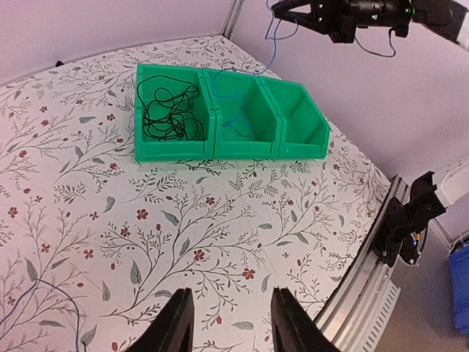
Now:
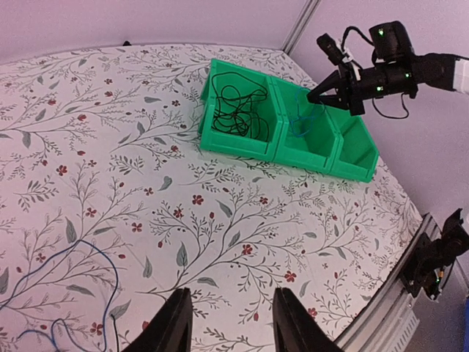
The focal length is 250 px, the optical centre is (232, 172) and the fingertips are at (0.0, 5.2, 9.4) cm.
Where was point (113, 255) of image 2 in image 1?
[72, 285]
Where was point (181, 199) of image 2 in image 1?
[126, 216]
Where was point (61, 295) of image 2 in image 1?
[36, 331]
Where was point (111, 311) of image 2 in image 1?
[81, 338]
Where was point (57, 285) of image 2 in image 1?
[31, 323]
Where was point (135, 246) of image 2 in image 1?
[91, 272]
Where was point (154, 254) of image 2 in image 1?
[109, 277]
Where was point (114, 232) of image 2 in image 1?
[69, 262]
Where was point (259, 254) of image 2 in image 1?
[212, 257]
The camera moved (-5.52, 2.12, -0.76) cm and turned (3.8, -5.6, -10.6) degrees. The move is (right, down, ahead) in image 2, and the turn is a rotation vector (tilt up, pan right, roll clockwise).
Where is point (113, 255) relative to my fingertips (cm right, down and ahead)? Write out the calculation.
Same point in image 1: (72, 285)
Lens distortion: too large to triangulate
Estimated depth ≈ 25.8 cm
Right of the camera ≈ -13.8 cm
Down from the camera ≈ 9.6 cm
Offset = (right, down, depth) - fingertips = (-13.8, 9.6, 25.8) - (0.0, 5.2, 9.4) = (-13.8, 4.4, 16.4) cm
Between the fingers? no
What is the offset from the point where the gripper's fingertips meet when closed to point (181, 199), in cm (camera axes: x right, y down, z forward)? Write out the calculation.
Same point in image 1: (126, 216)
Lens distortion: too large to triangulate
Estimated depth ≈ 33.5 cm
Right of the camera = (x - centre x) * depth / focal length = (181 - 232) * 33.5 / 250 = -6.8 cm
Down from the camera = (y - centre y) * depth / focal length = (199 - 172) * 33.5 / 250 = 3.6 cm
Offset = (right, down, depth) - fingertips = (-6.8, 3.6, 33.5) - (0.0, 5.2, 9.4) = (-6.8, -1.6, 24.1) cm
Between the fingers? no
